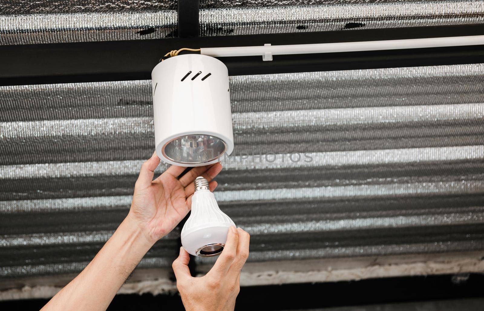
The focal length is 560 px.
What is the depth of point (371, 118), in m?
1.422
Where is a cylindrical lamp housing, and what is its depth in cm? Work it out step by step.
Position in the image: (192, 110)
Edge pixels: (188, 54), (195, 165)
Span in the image = √((195 − 188)² + (165 − 54)²) = 111 px
Real span ≈ 19.5 cm
Distance = focal length × real span ÷ span in the image = 560 × 19.5 ÷ 111 = 98.4 cm
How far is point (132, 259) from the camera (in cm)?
120.0
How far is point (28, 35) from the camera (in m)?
1.149
